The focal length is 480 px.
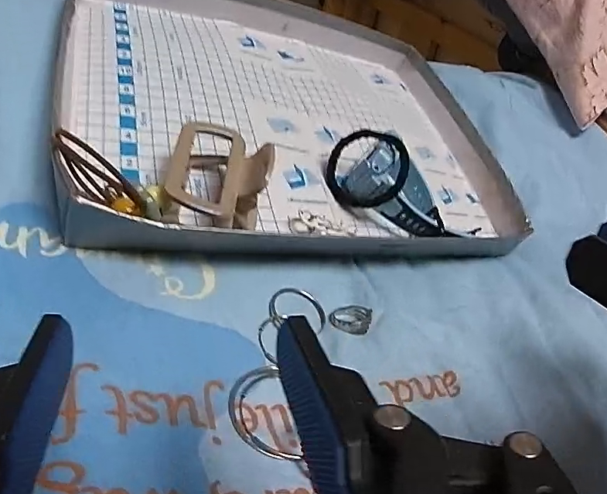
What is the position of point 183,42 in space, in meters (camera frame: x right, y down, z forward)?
(-0.086, -0.156, 0.332)

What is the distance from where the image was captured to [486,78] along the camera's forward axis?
59.1 cm

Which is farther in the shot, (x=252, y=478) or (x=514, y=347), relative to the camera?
(x=514, y=347)

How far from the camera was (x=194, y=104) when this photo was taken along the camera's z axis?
0.296m

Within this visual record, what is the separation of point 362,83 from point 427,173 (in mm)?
111

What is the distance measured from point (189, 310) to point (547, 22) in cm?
68.2

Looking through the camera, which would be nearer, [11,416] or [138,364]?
[11,416]

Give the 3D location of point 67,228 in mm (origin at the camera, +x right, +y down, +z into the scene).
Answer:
(-106, -8, 196)

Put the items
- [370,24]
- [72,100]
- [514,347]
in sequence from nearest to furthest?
[72,100], [514,347], [370,24]

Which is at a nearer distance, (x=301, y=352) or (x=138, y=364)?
(x=301, y=352)

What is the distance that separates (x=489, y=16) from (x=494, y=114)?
1.372 feet

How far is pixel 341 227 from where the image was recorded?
0.989 ft

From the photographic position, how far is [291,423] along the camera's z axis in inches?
7.44

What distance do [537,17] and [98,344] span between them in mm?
735

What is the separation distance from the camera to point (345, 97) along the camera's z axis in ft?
1.309

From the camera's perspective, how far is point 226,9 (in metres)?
0.379

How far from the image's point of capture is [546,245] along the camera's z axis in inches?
15.00

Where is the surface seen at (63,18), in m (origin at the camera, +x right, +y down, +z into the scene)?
(-0.146, -0.146, 0.248)

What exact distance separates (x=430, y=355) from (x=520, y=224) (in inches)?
7.46

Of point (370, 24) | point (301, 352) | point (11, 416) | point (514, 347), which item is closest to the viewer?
point (11, 416)

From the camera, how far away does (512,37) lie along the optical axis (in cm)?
70.9

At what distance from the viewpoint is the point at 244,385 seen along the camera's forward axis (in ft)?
0.638

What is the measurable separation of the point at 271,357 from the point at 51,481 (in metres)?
0.116
